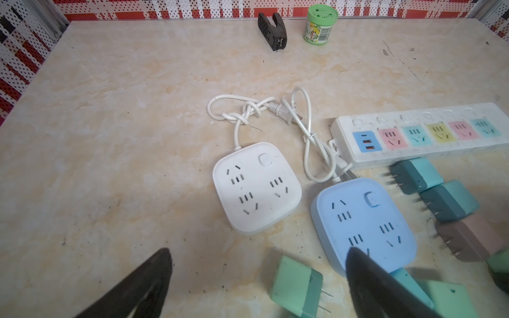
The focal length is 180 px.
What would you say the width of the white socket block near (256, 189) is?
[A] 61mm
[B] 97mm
B
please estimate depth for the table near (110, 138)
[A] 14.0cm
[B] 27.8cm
B
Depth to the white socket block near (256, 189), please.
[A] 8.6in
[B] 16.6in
A
